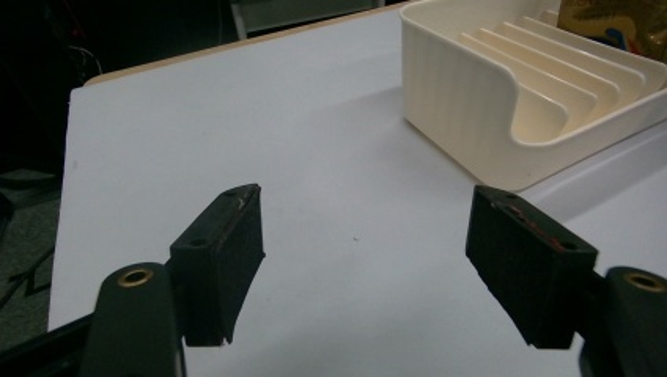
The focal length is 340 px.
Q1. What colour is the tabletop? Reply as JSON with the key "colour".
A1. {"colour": "white"}

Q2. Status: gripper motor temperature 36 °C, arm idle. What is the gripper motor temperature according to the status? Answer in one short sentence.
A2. The gripper motor temperature is 36 °C.

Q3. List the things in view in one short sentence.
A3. There are two dark gripper jaws, a white table, a cream plastic rack with dividers, and a shiny gold-brown item in the rack.

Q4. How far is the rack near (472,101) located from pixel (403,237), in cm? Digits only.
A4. 9.8

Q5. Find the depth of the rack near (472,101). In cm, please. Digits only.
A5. 21.6

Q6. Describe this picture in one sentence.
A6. A robot gripper with two dark jaws is held open over a white tabletop, with a cream plastic rack with dividers at the upper right.

